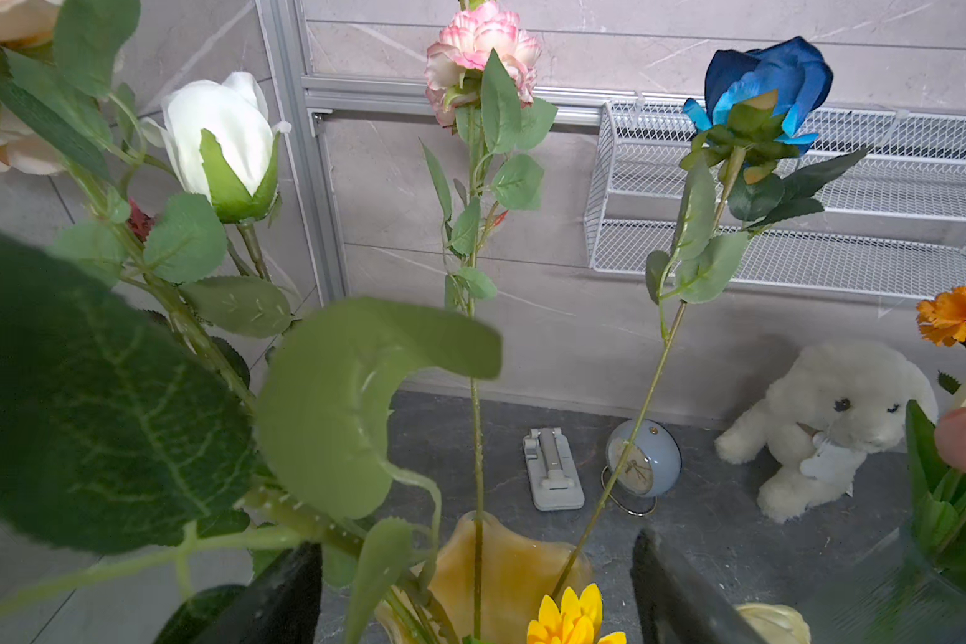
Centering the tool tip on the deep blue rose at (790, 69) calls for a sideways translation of 16.0 cm right.
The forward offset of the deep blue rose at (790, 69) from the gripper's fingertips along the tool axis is 18.1 cm.
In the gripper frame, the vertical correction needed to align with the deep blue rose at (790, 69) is 10.0 cm up.
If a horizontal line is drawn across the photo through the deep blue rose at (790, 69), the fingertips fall below it.
